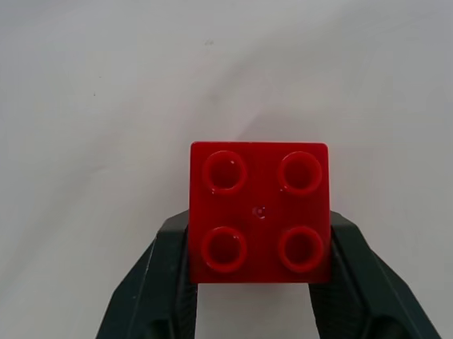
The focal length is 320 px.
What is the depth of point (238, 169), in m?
0.074
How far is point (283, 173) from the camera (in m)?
0.072
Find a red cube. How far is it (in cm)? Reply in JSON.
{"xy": [259, 227], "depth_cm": 7.2}
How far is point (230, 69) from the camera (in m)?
0.130
